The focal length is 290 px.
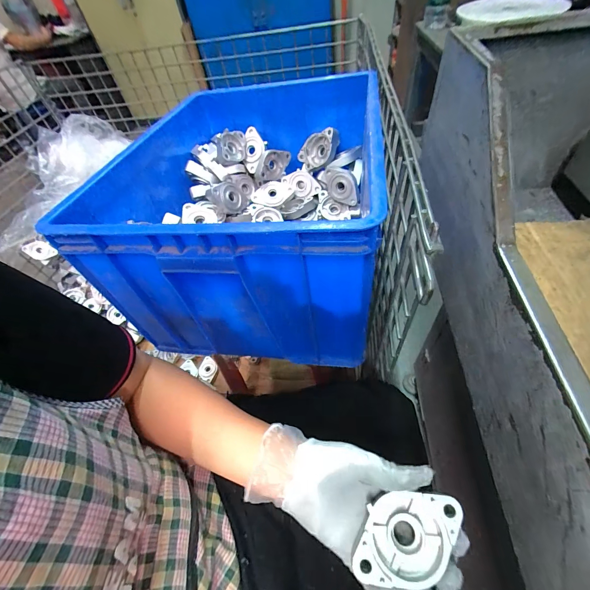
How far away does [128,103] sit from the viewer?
3.348 ft

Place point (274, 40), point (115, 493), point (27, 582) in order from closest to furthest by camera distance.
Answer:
point (27, 582) → point (115, 493) → point (274, 40)

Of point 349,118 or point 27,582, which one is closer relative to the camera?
point 27,582

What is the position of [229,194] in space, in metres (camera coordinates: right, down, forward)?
(-0.137, -0.210, 0.612)

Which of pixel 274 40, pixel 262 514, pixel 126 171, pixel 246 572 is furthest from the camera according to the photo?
pixel 274 40

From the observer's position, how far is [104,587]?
0.627 ft

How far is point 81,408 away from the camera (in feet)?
0.78

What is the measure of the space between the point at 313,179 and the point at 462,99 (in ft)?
1.24

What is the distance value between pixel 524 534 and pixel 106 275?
0.53 metres

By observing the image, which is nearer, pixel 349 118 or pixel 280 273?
pixel 280 273

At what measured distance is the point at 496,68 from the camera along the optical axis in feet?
0.98

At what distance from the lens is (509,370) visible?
26.1 centimetres

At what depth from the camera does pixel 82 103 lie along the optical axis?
41.19 inches

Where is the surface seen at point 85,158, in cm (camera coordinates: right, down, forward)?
(-72.9, -47.6, 101.7)

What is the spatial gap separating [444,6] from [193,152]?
1.87 meters

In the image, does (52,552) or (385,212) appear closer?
(52,552)

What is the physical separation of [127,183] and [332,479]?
51.5cm

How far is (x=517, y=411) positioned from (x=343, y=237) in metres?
0.22

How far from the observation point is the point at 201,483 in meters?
0.36

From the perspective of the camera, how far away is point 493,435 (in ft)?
0.96

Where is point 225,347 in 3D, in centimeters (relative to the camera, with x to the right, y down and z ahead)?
(-12.2, 9.2, 51.3)

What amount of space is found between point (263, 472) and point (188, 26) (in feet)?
9.08

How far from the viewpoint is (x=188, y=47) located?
3.020 ft
